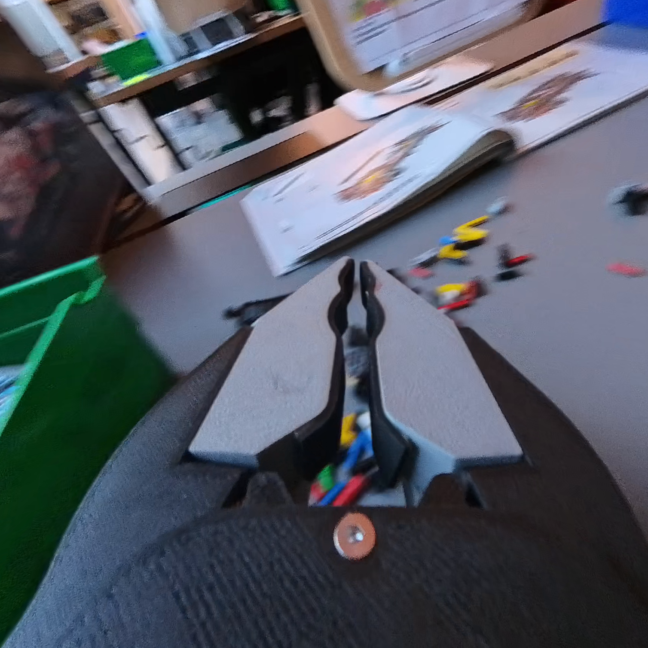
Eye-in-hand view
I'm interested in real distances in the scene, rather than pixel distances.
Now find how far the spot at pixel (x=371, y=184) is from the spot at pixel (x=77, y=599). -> 35.9 centimeters
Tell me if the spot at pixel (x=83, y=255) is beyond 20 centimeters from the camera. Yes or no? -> yes
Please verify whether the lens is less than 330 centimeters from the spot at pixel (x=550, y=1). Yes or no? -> yes
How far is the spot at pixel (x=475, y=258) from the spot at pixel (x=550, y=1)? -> 284.1 centimeters
